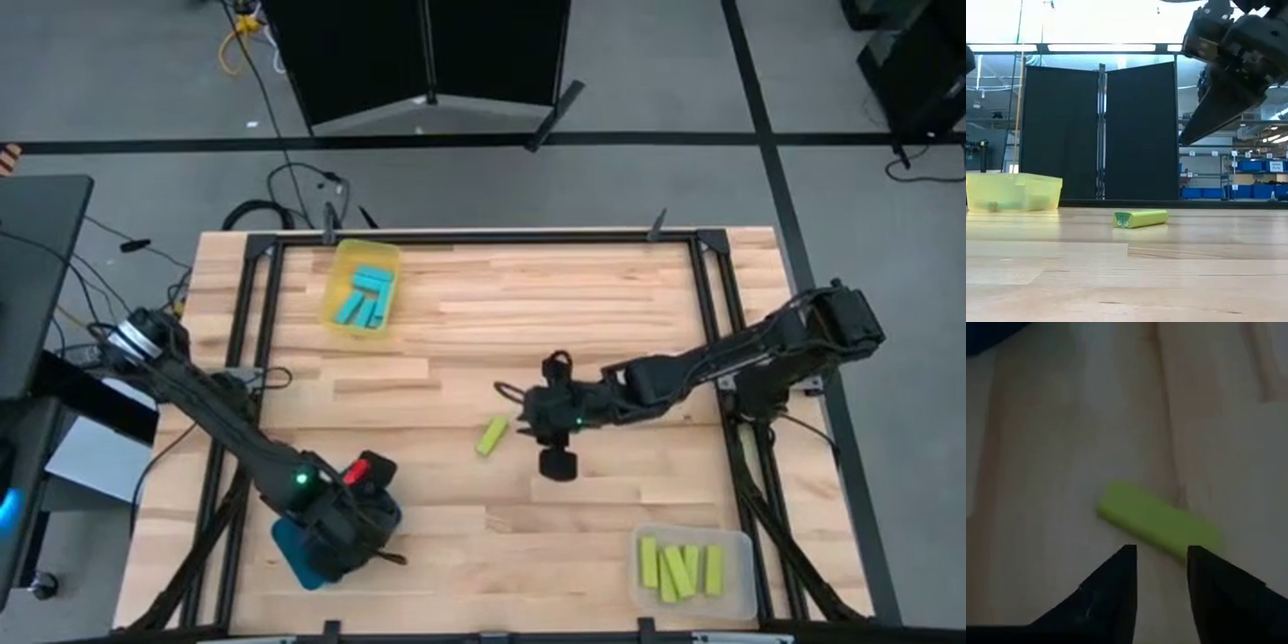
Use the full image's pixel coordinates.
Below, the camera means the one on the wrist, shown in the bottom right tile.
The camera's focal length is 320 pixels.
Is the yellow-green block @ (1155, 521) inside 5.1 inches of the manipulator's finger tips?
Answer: yes
